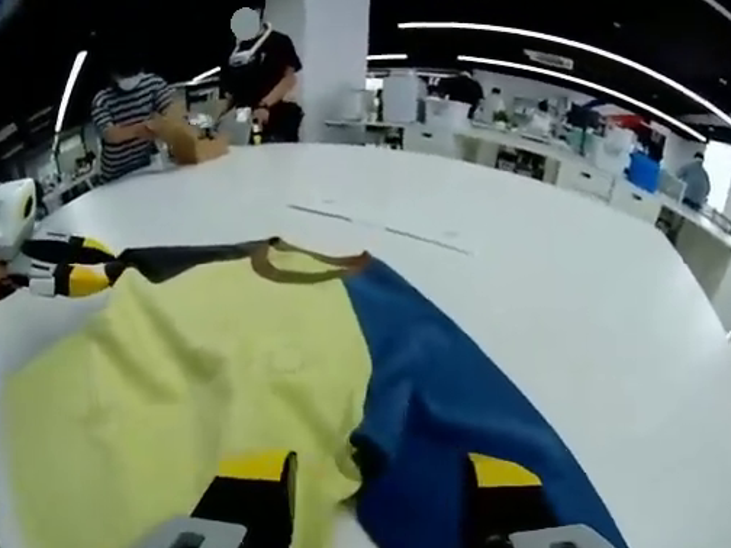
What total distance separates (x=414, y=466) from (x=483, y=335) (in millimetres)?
127

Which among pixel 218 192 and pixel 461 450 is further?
pixel 218 192

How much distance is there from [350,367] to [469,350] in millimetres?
87

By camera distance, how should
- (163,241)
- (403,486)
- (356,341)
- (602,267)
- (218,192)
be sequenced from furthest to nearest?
(218,192) > (163,241) > (602,267) > (356,341) > (403,486)

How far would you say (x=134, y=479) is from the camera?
0.111 meters

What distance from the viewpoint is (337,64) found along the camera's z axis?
2519 millimetres

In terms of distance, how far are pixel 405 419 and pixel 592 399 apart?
0.479 feet

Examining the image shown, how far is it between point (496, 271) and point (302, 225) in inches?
10.04

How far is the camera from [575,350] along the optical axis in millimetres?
211

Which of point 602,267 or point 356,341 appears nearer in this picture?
point 356,341

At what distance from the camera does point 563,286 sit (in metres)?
0.293

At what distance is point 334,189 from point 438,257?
29.9cm

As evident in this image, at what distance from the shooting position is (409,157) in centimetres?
86.5

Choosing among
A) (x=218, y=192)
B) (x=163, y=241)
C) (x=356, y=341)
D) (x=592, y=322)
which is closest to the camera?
(x=356, y=341)

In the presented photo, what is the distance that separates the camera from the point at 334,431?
0.150 metres

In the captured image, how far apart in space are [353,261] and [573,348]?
22.1 centimetres

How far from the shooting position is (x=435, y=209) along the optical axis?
0.469 metres

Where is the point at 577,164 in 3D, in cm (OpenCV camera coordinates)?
(139.0, -78.3, 160.5)

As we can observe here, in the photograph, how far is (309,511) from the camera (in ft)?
0.369

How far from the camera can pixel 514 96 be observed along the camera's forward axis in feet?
16.002

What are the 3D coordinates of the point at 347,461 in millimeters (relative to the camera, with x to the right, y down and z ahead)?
(-10, 94, 134)

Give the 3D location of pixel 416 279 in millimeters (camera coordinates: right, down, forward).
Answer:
(50, 5, 297)

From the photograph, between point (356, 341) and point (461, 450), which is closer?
point (461, 450)
